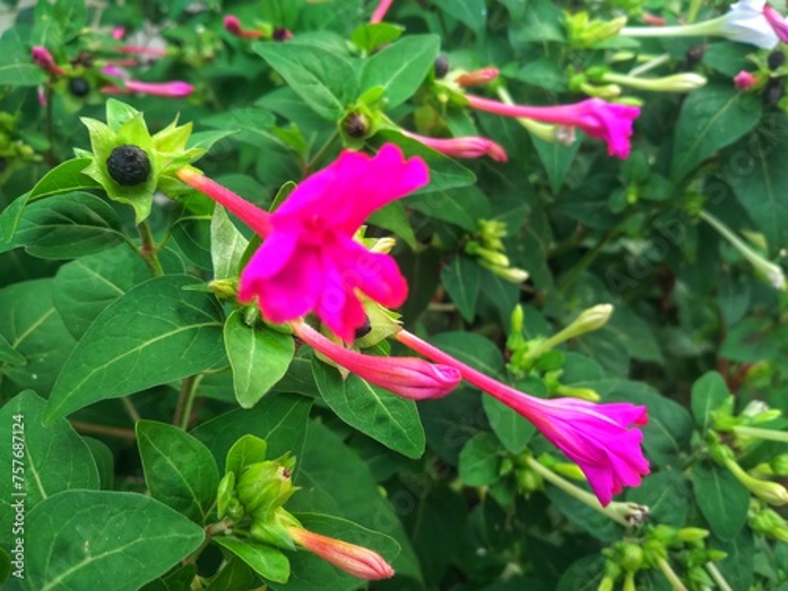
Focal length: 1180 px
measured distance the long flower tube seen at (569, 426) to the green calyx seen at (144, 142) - 0.083 metres.
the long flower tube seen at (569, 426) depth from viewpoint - 0.190 metres.
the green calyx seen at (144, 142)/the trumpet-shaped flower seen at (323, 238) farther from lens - The green calyx.
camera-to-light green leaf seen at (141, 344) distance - 0.182 metres.
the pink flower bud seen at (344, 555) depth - 0.183 metres.
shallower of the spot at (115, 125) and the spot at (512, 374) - The spot at (115, 125).
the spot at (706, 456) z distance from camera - 0.254 metres.
